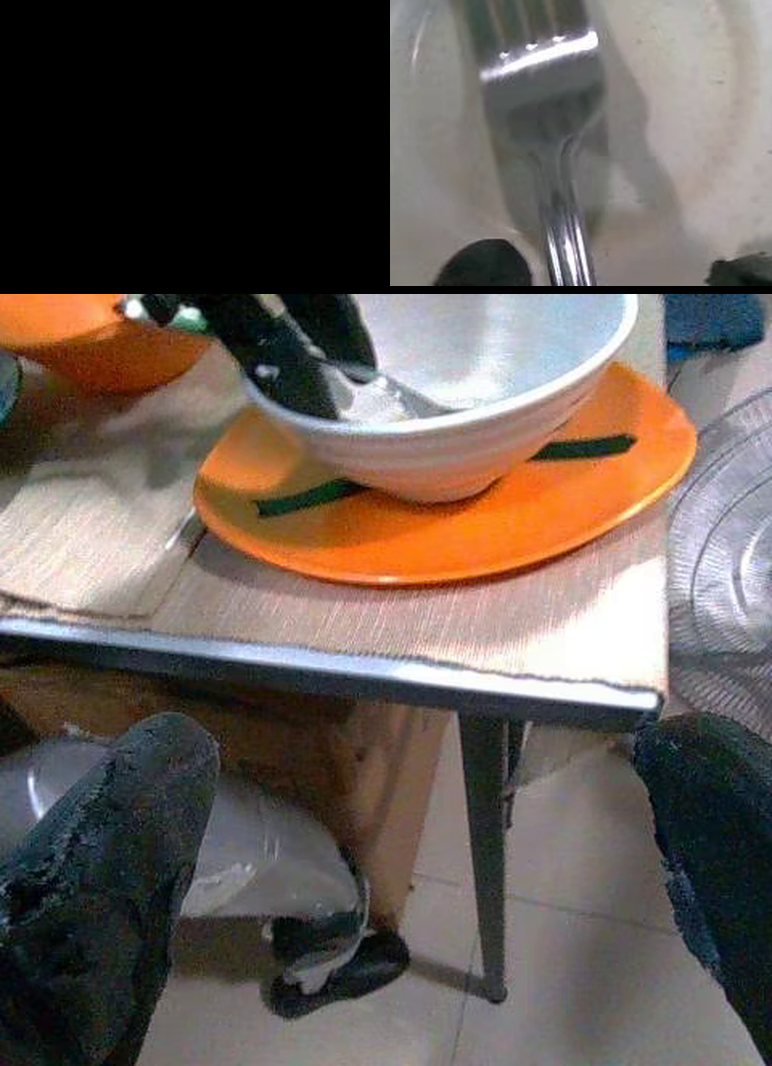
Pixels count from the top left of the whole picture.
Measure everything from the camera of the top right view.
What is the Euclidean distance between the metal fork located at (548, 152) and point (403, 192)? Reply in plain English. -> 3.3 cm
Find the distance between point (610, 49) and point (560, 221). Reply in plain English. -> Somewhere around 3.7 cm.
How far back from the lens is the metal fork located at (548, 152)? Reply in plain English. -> 11.3 cm or so.
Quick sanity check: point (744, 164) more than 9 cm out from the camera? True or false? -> True
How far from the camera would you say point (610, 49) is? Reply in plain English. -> Approximately 12.4 cm.
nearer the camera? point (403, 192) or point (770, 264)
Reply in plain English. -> It's point (770, 264).
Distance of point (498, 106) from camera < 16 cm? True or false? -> True
